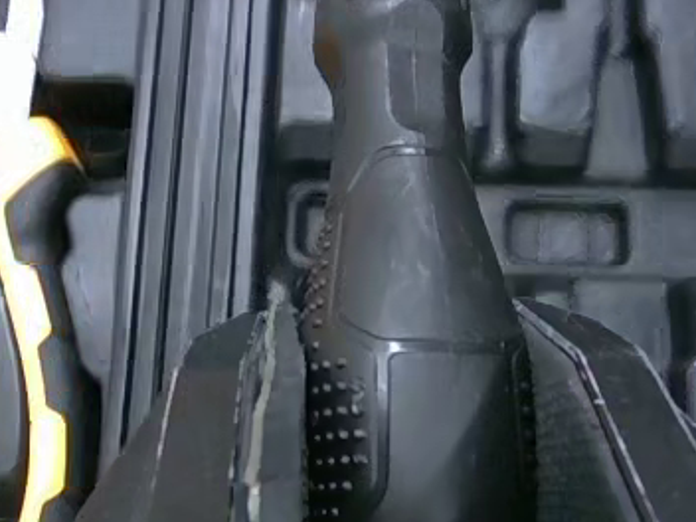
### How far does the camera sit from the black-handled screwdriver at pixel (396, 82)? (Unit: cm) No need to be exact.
9 centimeters

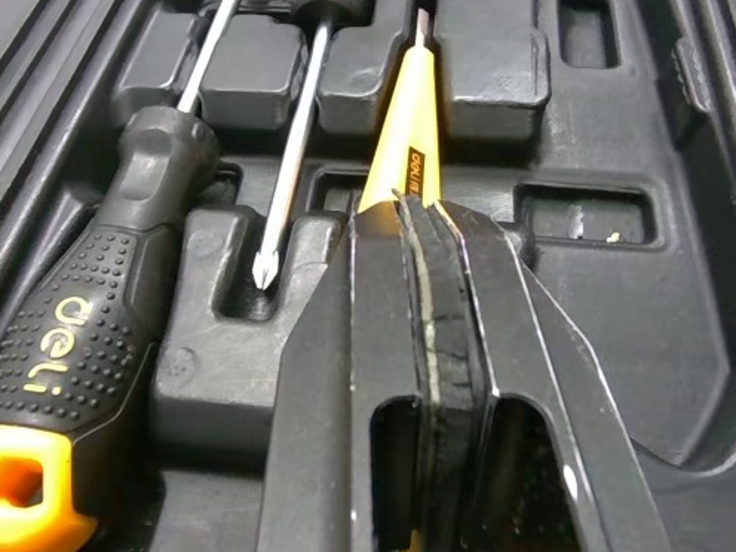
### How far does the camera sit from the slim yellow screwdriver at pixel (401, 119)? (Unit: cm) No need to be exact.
11 centimeters

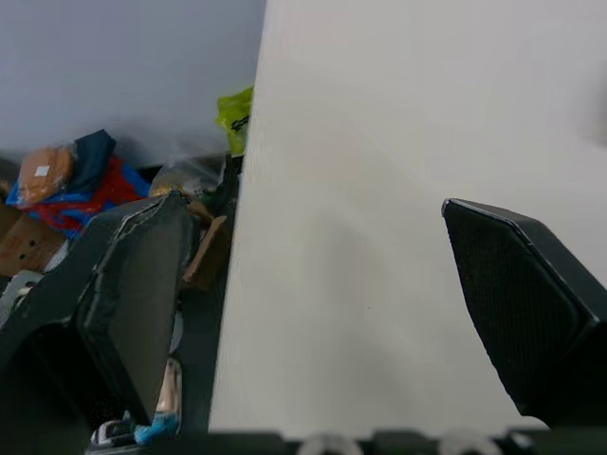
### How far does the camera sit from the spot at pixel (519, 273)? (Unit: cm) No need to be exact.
7 centimeters

